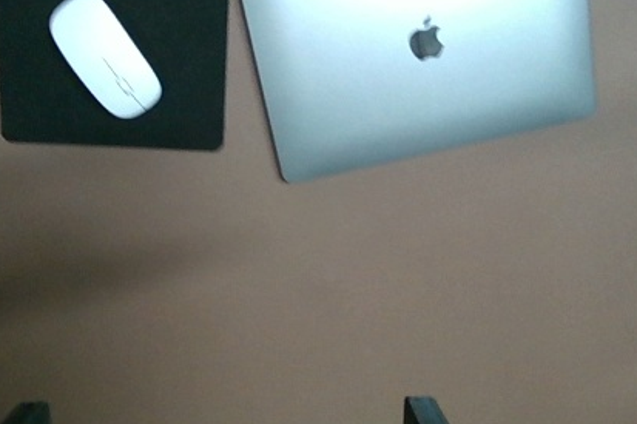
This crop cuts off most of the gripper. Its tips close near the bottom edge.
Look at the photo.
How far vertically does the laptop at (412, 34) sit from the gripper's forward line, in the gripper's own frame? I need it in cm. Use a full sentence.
The gripper's vertical error to the laptop at (412, 34), expressed in its own frame, is 16.5 centimetres up.
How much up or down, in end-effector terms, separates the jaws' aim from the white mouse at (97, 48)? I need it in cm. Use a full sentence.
Aligning the fingers with the white mouse at (97, 48), as seen in the wrist camera, takes a vertical move of 15.0 centimetres up.
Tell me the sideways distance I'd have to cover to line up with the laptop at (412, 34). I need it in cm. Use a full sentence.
To line the gripper up with the laptop at (412, 34), it needs to move 13.8 centimetres right.
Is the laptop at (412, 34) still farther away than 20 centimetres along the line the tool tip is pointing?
yes
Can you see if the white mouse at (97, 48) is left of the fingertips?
yes
